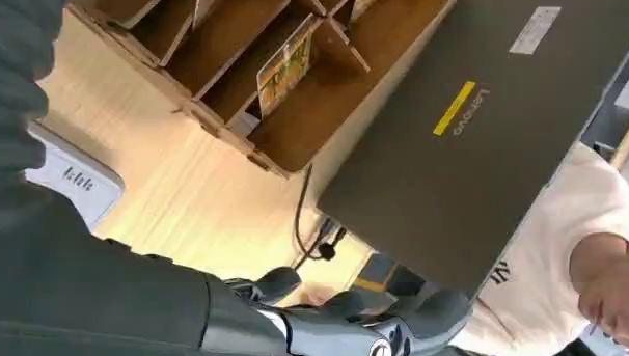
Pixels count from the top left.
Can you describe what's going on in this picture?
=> A dark robotic arm and hand reach over a light wooden table, next to a dark Lenovo device and a brown compartmented organizer. A white device sits on the table at the left, and some black cables run near the middle. On the right, a person in a white T-shirt is partly visible behind the Lenovo device.
the point at (140, 139) or the point located at (286, 66) nearer to camera
=> The point located at (286, 66).
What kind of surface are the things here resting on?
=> A light wood-grain tabletop.
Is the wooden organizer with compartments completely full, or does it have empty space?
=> It has empty space, with several compartments showing bare wood.
